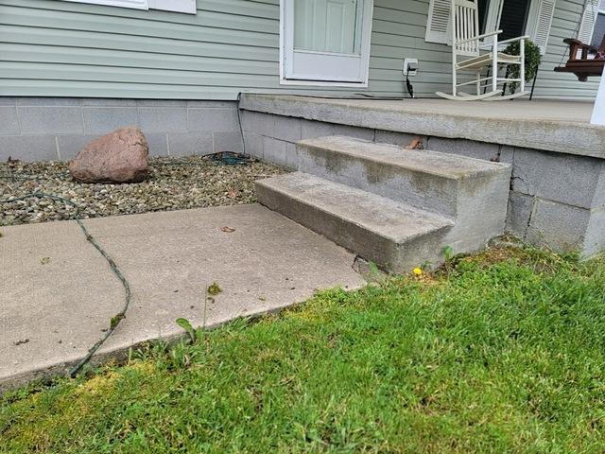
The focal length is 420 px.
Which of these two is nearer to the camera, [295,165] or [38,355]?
[38,355]

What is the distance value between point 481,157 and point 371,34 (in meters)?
3.36

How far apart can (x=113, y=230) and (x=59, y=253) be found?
38cm

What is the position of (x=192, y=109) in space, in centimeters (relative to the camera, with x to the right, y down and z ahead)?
(-109, -117, 420)

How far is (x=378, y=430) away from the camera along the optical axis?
1.07 meters

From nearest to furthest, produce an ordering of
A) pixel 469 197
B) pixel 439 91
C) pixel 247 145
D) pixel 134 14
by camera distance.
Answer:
pixel 469 197 < pixel 134 14 < pixel 247 145 < pixel 439 91

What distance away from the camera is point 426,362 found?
4.37 ft

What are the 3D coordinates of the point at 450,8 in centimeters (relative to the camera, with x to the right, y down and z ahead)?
(196, -289, 560)

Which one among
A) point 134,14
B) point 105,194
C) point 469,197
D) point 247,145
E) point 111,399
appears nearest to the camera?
point 111,399

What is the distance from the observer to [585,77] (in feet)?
18.2

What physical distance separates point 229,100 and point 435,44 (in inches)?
123

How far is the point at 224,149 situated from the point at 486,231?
120 inches

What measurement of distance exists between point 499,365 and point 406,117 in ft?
5.76

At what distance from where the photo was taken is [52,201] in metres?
2.77

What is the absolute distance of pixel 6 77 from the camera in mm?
3363

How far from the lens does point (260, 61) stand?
4.41 m

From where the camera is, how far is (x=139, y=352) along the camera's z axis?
1354 mm

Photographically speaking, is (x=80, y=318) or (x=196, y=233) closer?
(x=80, y=318)

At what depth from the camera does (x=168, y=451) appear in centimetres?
102

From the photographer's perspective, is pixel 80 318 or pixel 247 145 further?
pixel 247 145

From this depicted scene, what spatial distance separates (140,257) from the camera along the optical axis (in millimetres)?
1987

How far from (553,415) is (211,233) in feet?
5.78

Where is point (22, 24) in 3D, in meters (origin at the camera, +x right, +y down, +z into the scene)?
(-2.19, -1.59, 3.30)
